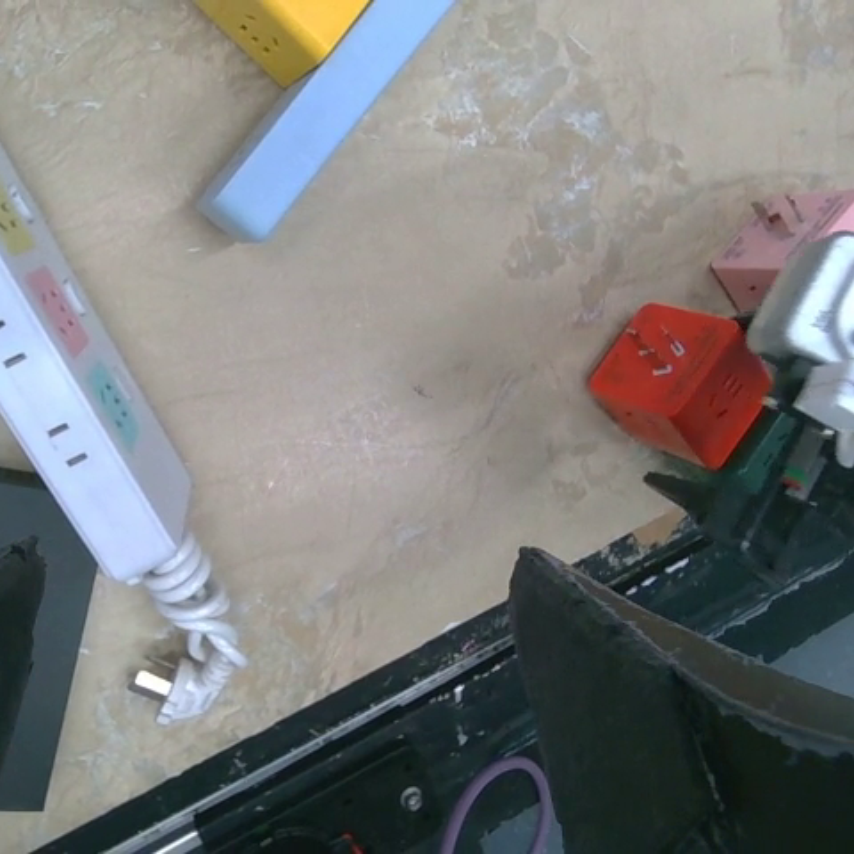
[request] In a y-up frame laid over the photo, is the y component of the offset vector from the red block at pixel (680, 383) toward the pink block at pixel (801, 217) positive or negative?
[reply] Positive.
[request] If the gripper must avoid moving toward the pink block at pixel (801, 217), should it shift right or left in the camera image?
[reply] Left.
